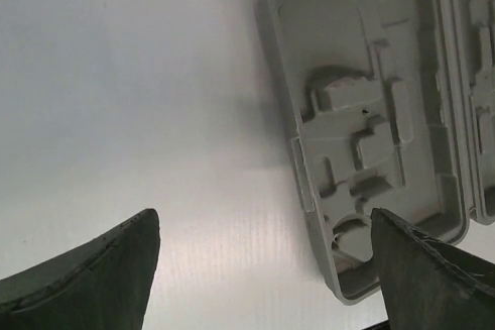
- If someone looks at a mirrored copy of this photo, which side, right or left, should they search for the grey case at (389,43)?
- left
- If the grey case at (389,43) were pushed directly away from the centre of the photo, which way would it move in the image, right or left?
- right
